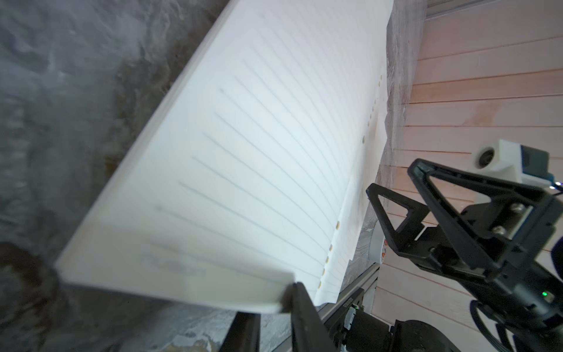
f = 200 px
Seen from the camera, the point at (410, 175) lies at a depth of 15.5 cm.
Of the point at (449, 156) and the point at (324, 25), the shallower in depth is the point at (324, 25).
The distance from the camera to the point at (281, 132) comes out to 8.1 cm.
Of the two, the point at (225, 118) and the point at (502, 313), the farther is the point at (502, 313).
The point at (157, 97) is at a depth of 7.3 cm.
